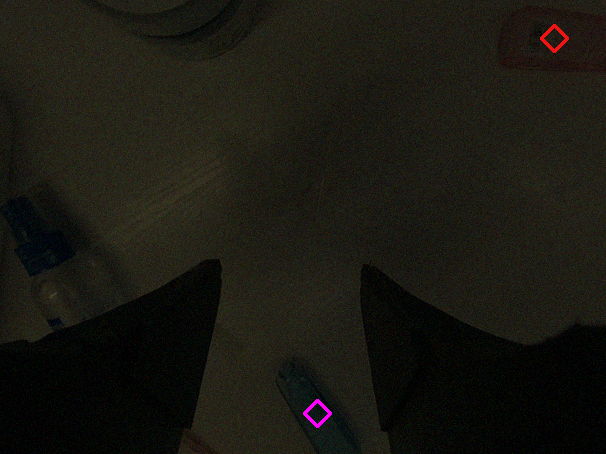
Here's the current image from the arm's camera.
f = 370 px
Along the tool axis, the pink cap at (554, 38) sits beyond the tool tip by 3.9 in.
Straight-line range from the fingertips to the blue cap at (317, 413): 5.0 in.
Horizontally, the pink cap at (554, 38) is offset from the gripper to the right.
